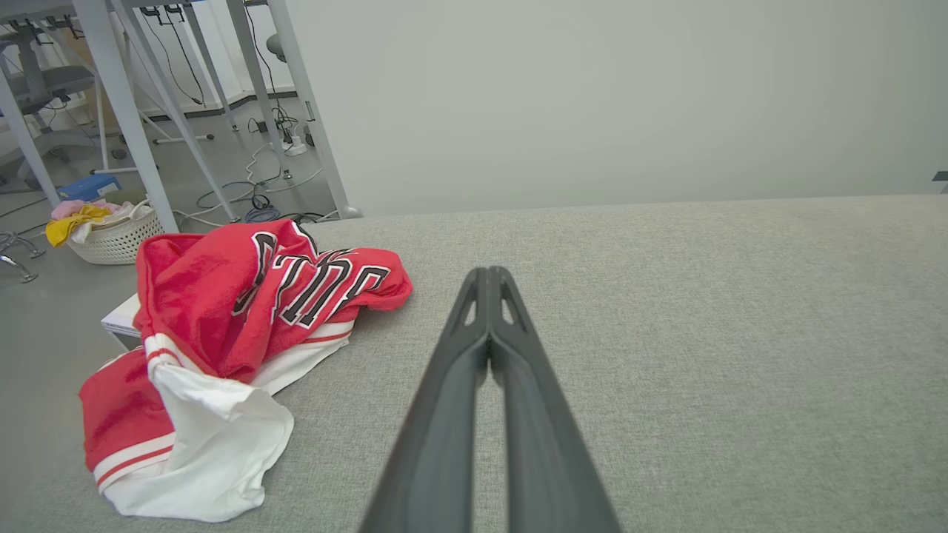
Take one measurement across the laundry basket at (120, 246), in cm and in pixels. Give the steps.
Physical size ≈ 12.5 cm
Endpoints: (110, 225), (129, 264)
Size in the image = √((129 − 110)² + (264 − 225)²) = 43 px
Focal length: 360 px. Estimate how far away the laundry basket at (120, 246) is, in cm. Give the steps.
Distance from the camera = focal length × physical size / size in the image = 360 × 12.5 / 43 = 104.7 cm
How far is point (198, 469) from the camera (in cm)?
21.8
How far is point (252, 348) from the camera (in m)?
0.235
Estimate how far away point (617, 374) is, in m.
0.248
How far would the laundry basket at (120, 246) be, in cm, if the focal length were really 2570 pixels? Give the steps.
Distance from the camera = focal length × physical size / size in the image = 2570 × 12.5 / 43 = 747.1 cm
